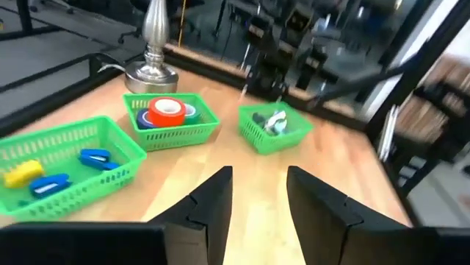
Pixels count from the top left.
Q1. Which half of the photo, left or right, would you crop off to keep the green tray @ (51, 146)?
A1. right

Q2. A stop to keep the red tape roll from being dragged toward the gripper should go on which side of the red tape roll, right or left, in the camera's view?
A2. right

